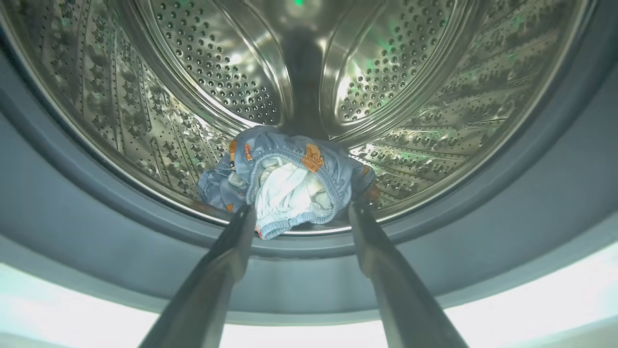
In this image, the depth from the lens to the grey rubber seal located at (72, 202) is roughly 140 mm.
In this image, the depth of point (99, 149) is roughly 167 mm.
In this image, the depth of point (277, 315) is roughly 172 mm.
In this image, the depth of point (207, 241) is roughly 198 mm.
